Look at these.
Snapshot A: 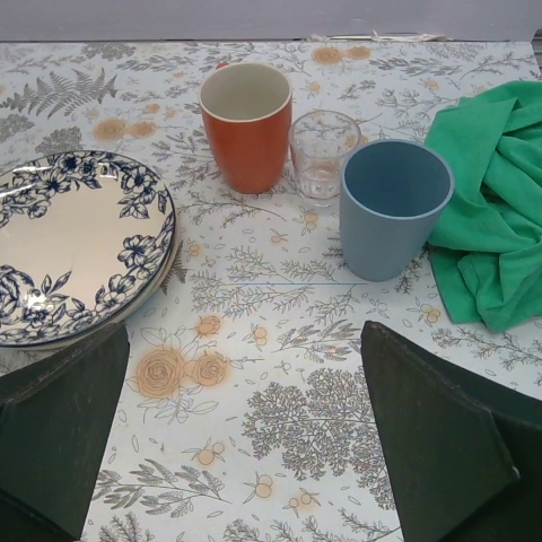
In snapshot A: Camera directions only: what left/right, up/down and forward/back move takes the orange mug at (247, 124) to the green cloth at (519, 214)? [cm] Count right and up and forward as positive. [20.8, -7.7, -2.6]
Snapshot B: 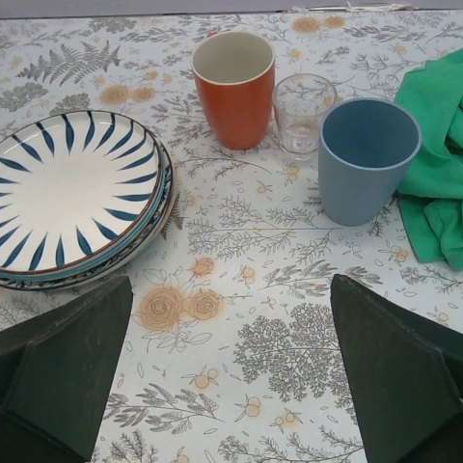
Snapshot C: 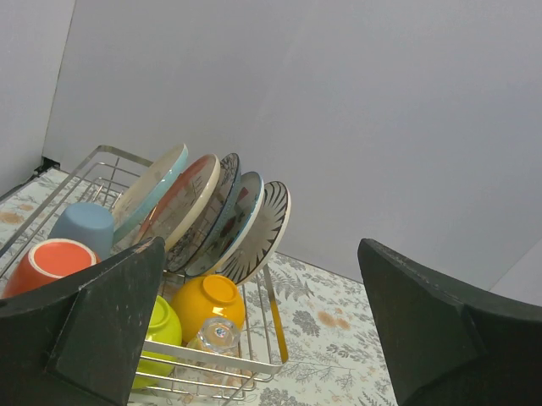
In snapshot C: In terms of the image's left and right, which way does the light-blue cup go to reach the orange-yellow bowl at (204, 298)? right
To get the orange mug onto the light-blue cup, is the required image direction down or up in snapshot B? down
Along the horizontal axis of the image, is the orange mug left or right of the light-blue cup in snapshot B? left
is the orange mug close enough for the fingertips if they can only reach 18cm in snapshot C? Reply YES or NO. NO
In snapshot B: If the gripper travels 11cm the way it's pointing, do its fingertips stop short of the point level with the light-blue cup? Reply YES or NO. YES
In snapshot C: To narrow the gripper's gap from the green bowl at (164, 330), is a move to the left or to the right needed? left
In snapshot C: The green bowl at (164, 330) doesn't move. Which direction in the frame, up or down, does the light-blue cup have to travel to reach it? down
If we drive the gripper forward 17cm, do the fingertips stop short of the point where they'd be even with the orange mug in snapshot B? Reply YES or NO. YES
